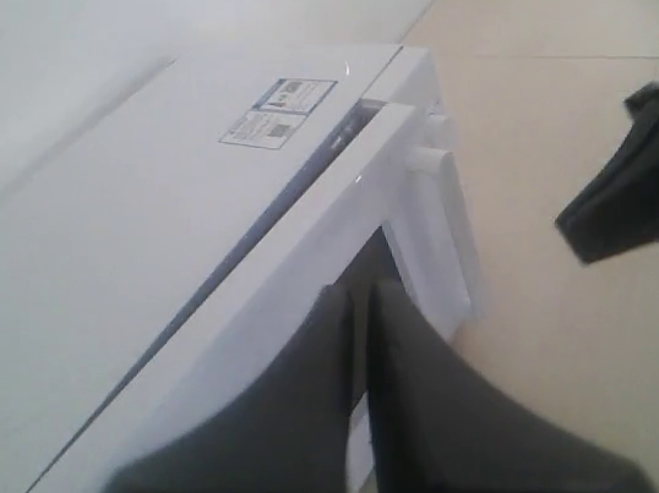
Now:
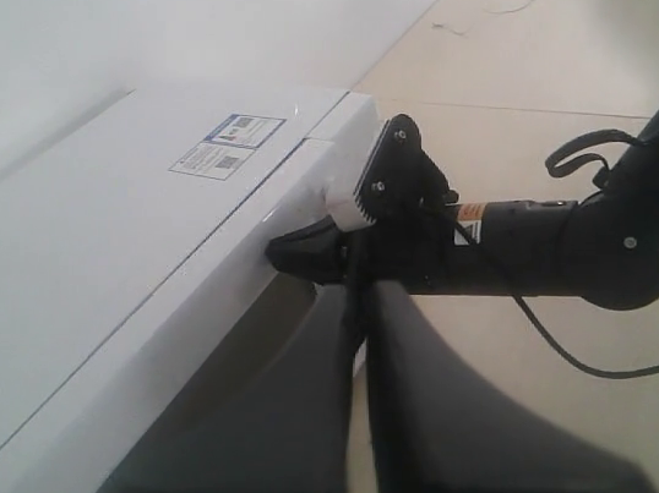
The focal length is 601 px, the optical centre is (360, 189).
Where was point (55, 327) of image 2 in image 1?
[116, 313]
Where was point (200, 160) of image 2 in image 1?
[250, 130]
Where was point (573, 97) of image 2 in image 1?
[642, 37]
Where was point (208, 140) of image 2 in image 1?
[257, 107]
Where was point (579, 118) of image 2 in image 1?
[651, 60]
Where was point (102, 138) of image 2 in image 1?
[147, 112]
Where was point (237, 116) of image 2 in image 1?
[284, 81]
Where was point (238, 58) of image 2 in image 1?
[279, 19]
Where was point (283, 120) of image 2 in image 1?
[334, 82]
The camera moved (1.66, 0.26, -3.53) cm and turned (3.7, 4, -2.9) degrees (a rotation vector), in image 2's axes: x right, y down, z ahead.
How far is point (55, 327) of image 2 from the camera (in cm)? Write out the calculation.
In image 1: (116, 313)
Lens distortion: small
Without the rotation = (116, 313) rotated by (-3.7, -4, 2.9) degrees = (54, 345)
Parallax in y = 345 − 327 = 18 px
Pixels from centre = 345 − 189 = 156 px
Depth = (focal length × move down − pixels from centre × move ahead) ÷ parallax = (601 × 0.26 − 156 × (-3.53)) ÷ 18 = (156.26 − (-550.68)) ÷ 18 = 706.94 ÷ 18 = 39.3 cm
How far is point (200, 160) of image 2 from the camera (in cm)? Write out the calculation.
In image 1: (250, 130)
Lens distortion: small
Without the rotation = (250, 130) rotated by (-3.7, -4, 2.9) degrees = (209, 162)
Parallax in x = 209 − 200 = 9 px, too small to triangulate
Estimated depth ≈ 51.8 cm
